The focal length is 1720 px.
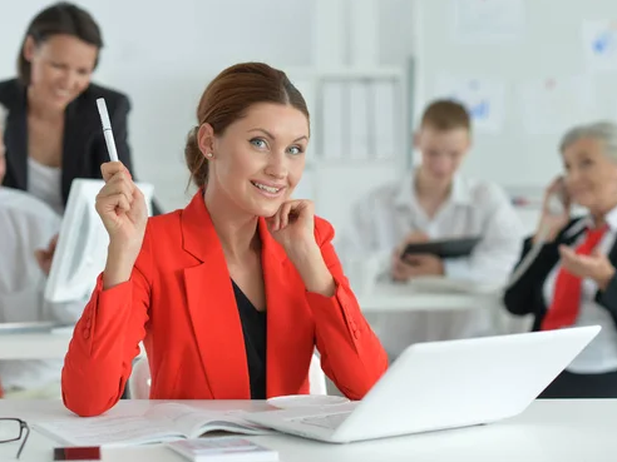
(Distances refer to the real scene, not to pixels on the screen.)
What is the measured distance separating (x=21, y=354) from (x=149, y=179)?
169 inches

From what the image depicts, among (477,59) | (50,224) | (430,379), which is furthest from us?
(477,59)

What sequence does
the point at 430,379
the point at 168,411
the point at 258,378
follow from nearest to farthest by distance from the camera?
the point at 430,379
the point at 168,411
the point at 258,378

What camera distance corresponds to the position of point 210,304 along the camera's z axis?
2.93 m

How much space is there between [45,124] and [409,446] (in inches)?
143

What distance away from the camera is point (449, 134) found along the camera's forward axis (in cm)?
662

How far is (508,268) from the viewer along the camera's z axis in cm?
651

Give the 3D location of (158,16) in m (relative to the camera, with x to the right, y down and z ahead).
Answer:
(-0.74, -1.05, 8.44)

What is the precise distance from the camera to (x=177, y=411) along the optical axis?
2.50 meters

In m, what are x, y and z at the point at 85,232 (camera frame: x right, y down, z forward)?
(-0.53, 0.00, 4.06)

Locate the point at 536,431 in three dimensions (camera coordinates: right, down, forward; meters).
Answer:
(0.31, 0.28, 2.37)

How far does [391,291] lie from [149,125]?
2527mm

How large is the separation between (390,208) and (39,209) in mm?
2247

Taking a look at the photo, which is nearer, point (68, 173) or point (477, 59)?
point (68, 173)

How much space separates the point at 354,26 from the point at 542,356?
239 inches

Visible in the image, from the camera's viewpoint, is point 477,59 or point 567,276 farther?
point 477,59

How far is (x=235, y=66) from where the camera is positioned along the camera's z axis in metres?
3.10

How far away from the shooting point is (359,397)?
2925 millimetres

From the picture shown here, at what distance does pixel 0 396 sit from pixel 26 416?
82.2 inches

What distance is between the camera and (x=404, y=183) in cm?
691

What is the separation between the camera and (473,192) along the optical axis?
6912 mm

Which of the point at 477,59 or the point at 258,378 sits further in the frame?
the point at 477,59

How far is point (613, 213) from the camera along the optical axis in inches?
208
